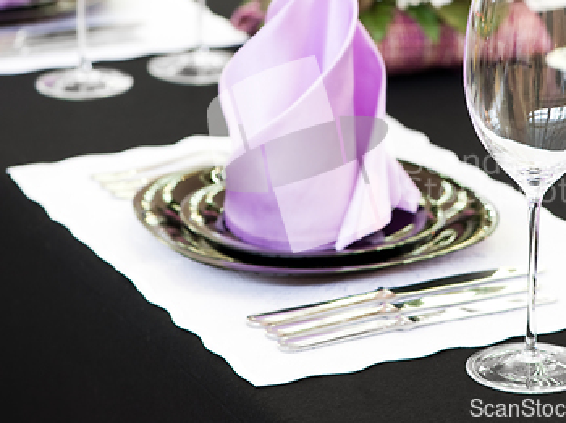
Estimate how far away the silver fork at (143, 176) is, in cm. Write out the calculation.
Edges: (100, 186), (226, 159)
Physical size across the view ~ 8.2 cm
Size in pixels = sqrt((226 - 100)**2 + (186 - 159)**2) = 129 px
Focal length ~ 2360 px
Distance = focal length * physical size / size in pixels = 2360 * 8.2 / 129 = 150.0 cm
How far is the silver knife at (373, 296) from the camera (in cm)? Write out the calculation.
Edges: (250, 324), (519, 270)
Physical size across the view ~ 15.2 cm
Size in pixels = sqrt((519 - 250)**2 + (324 - 270)**2) = 274 px
Distance = focal length * physical size / size in pixels = 2360 * 15.2 / 274 = 130.9 cm
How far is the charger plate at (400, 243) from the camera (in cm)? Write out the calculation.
Edges: (139, 220), (497, 213)
Physical size across the view ~ 20.8 cm
Size in pixels = sqrt((497 - 139)**2 + (220 - 213)**2) = 358 px
Distance = focal length * physical size / size in pixels = 2360 * 20.8 / 358 = 137.1 cm
